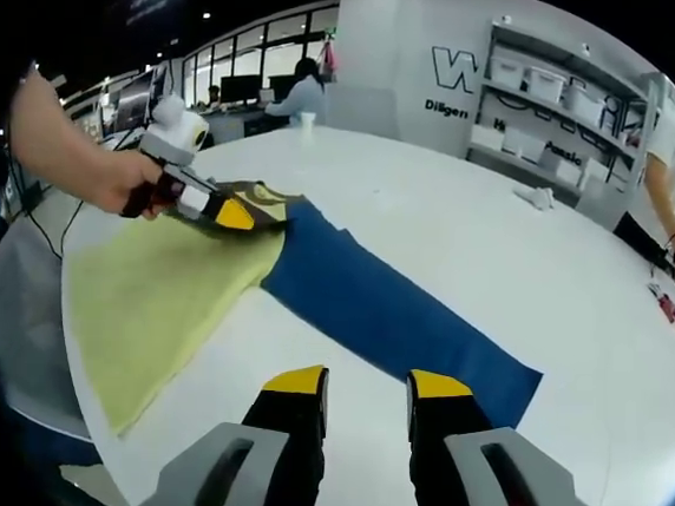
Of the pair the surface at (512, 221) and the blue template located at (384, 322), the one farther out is the surface at (512, 221).
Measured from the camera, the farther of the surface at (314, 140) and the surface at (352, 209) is the surface at (314, 140).
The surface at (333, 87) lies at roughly 112 cm from the camera.
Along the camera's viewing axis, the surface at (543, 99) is 105 cm out.
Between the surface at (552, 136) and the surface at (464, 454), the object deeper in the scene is the surface at (552, 136).
